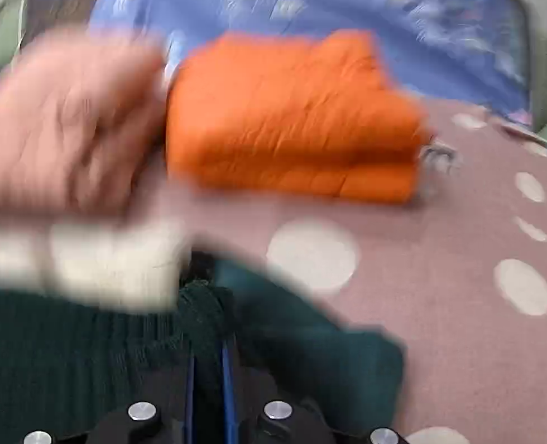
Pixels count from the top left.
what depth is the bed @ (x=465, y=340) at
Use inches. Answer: About 8.9 in
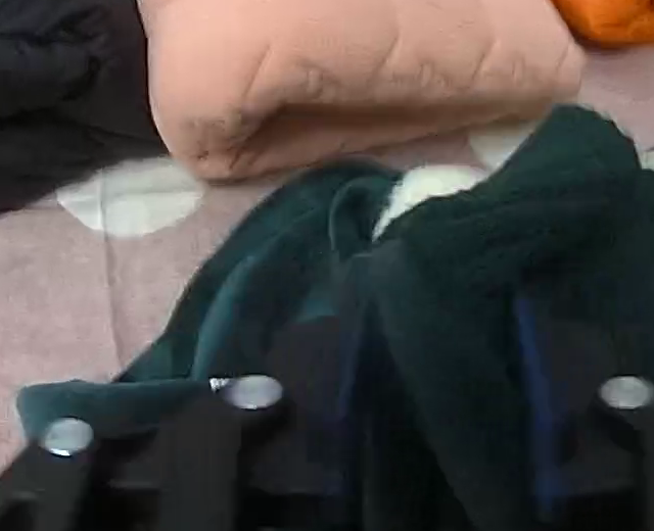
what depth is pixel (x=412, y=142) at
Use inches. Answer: About 11.6 in
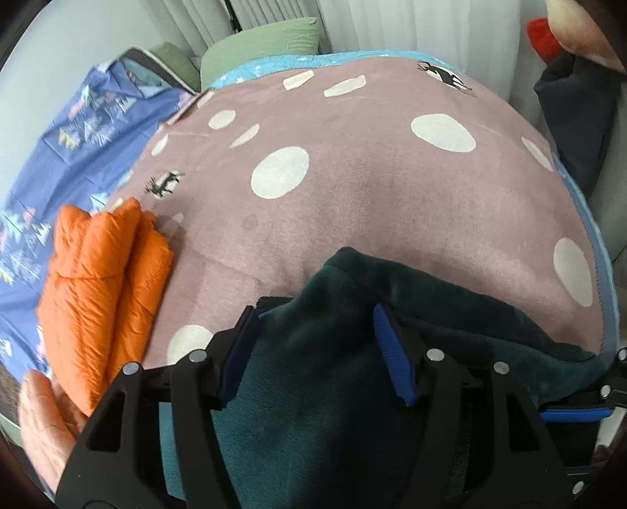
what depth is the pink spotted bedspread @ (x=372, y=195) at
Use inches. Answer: About 7.8 in
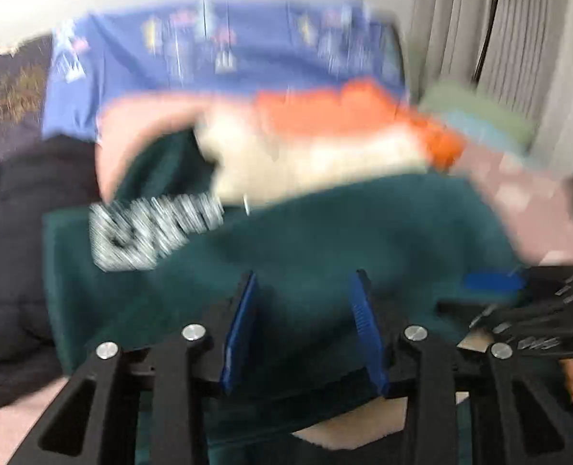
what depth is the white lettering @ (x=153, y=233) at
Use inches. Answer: About 6.7 in
